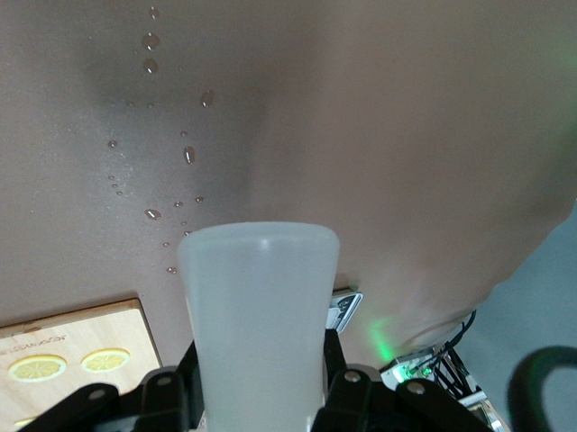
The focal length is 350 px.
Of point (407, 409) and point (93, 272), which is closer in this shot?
point (407, 409)

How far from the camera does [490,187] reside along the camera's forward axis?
54.6 cm

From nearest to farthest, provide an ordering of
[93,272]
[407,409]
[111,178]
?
[407,409] < [111,178] < [93,272]

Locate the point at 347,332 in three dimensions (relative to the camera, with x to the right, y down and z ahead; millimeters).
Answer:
(126, 255, 770)

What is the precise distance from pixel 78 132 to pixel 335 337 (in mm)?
250

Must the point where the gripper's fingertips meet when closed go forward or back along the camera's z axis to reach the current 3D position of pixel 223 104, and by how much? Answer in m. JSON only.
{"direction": "forward", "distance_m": 0.131}

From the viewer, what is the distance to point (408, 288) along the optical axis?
0.716 meters

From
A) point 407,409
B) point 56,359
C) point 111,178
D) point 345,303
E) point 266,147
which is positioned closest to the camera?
point 407,409

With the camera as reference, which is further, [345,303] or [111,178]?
[345,303]

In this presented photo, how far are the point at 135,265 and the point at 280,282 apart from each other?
32.0cm

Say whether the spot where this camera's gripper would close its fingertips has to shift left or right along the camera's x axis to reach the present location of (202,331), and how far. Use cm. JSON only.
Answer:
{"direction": "left", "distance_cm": 2.3}

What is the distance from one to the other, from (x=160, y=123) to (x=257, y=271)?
21.2 cm

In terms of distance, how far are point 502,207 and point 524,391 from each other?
51.5cm

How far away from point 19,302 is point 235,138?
296mm

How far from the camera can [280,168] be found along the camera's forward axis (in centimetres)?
36.7

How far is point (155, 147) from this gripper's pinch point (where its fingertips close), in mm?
211

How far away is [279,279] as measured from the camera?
127mm

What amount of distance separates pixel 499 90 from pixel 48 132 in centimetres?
45.5

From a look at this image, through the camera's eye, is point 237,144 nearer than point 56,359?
Yes

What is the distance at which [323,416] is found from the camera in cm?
8.9

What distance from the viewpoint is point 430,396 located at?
102mm

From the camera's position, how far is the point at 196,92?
0.917 feet

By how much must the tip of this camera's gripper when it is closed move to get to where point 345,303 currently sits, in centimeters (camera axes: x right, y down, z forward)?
(10.6, 8.9, 43.6)

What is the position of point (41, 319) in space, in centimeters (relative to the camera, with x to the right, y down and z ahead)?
(-28.7, 11.7, 39.6)

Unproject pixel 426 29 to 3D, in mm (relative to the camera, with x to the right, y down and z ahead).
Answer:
(123, -170, 312)

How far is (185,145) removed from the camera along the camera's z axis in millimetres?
310

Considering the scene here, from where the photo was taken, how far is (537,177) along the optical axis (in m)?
0.576
